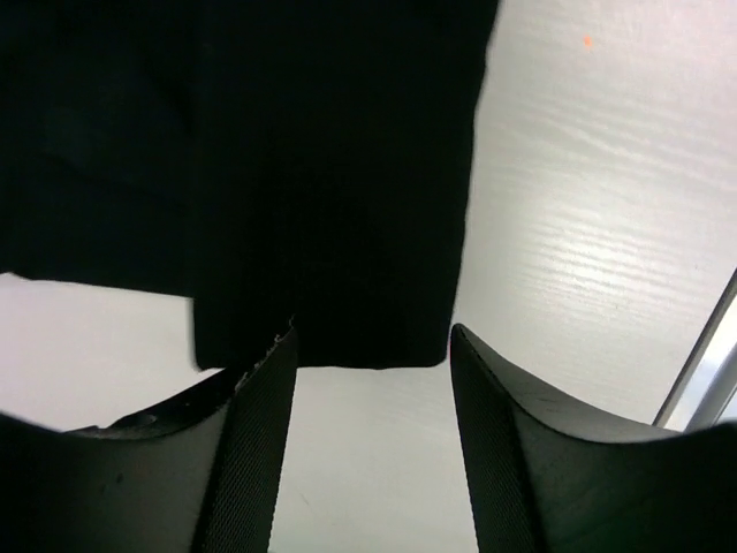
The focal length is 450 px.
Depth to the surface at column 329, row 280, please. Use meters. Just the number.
0.207
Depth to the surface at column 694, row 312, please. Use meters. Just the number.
0.185
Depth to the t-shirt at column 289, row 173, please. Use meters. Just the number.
0.191
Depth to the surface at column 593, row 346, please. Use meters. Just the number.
0.200
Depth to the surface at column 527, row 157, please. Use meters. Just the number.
0.181
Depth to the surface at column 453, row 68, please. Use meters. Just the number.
0.172
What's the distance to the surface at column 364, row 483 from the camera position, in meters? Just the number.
0.258
